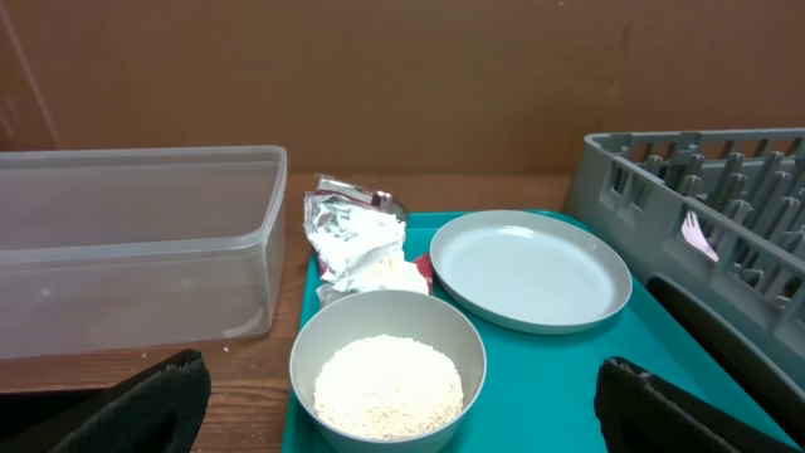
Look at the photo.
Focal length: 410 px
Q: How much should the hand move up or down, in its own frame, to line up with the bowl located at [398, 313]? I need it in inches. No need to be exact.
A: For the arm to point straight at the bowl located at [398, 313], its up/down shift in the gripper frame is 5 inches down.
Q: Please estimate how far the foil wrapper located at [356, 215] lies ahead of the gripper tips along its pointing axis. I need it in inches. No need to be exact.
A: Looks like 11 inches.
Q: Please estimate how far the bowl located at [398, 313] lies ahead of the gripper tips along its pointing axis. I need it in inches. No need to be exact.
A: Looks like 7 inches.
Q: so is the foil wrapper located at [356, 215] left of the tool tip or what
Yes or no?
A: yes
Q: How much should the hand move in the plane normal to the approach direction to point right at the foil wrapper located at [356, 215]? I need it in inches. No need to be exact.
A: You'd move 2 inches to the left and 4 inches down.
